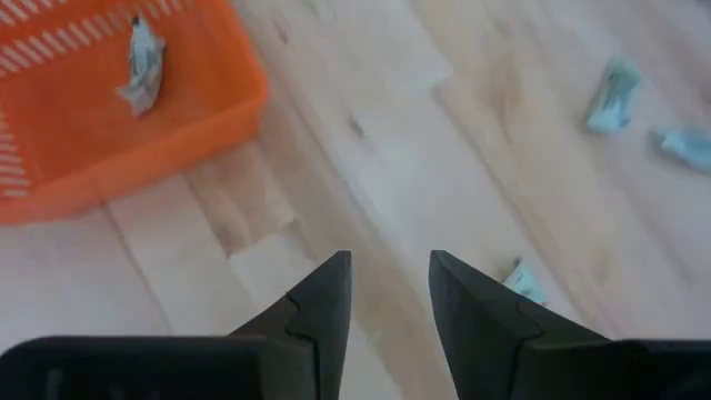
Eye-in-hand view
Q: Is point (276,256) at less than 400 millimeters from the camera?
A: Yes.
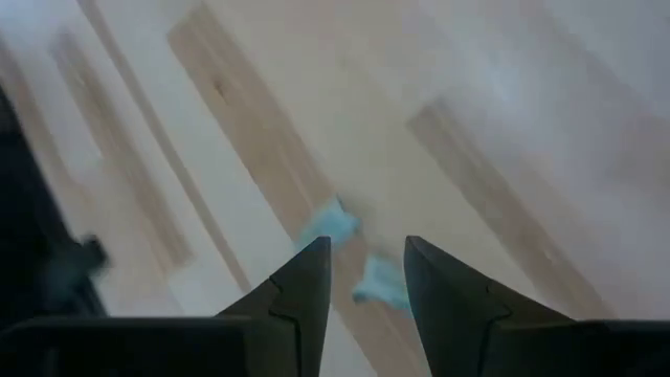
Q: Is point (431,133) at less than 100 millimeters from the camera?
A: No.
